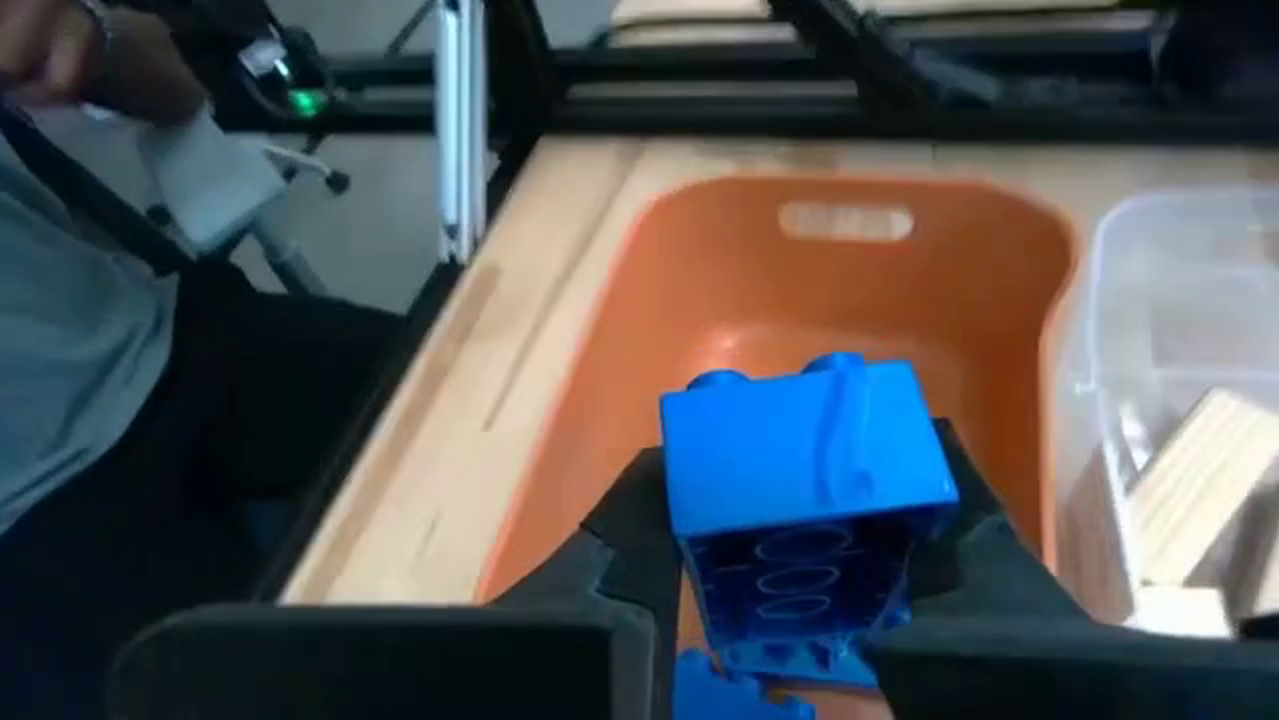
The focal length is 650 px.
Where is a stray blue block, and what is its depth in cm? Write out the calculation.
Pixel: (810, 483)
Opposite edges: (681, 543), (952, 506)
Span in the image = √((952 − 681)² + (543 − 506)²) = 274 px
Actual span ≈ 3.2 cm
Depth = focal length × actual span / span in the image = 650 × 3.2 / 274 = 7.6 cm
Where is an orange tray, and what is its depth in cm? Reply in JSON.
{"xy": [788, 269], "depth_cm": 27.1}
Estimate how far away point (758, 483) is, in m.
0.078
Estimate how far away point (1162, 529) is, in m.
0.195
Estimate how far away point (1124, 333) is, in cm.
25.5
